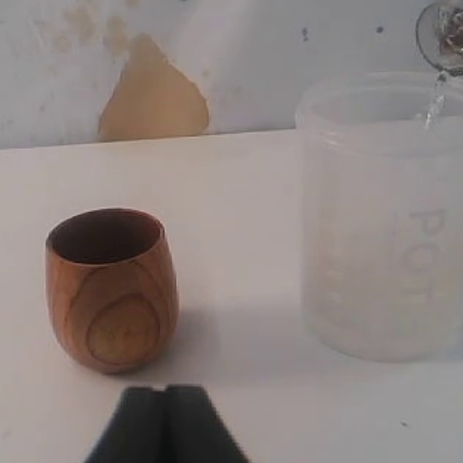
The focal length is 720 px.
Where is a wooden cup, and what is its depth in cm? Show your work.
Position in the image: (88, 303)
Opposite edges: (98, 210), (125, 371)
Size in the image = sqrt((125 - 98)**2 + (371 - 210)**2) = 163 px
Physical size ~ 9.2 cm
Distance = focal length * physical size / size in the image = 720 * 9.2 / 163 = 40.6 cm
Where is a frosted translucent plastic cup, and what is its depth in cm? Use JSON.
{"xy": [390, 181], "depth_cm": 35.0}
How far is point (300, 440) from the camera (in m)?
0.357
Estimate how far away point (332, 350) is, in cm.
41.6
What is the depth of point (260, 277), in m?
0.487
